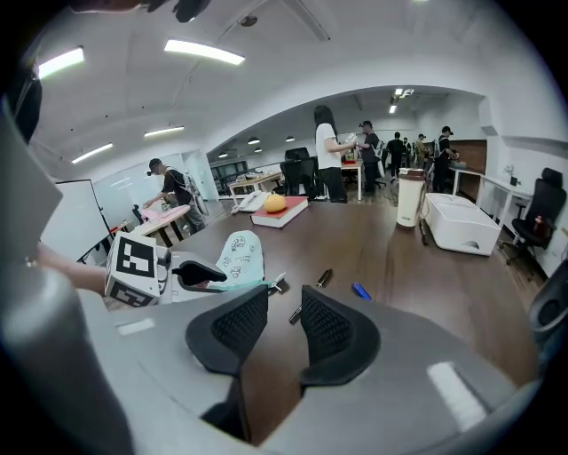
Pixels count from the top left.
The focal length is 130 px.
> Looking at this photo, what's the depth of pixel x=284, y=220 (metres)?
0.54 meters
> What's the depth to pixel x=379, y=200 (metres)?
2.38 meters
> Pixel x=208, y=145 farther than pixel x=269, y=203 by (metres)?
3.61 meters
> Give an estimate of the distance between pixel x=269, y=203 and pixel x=284, y=220. Give it in metres.
0.10 meters
> How far does pixel x=200, y=135 lie from the point of view of this shot (metres)?
3.99 meters
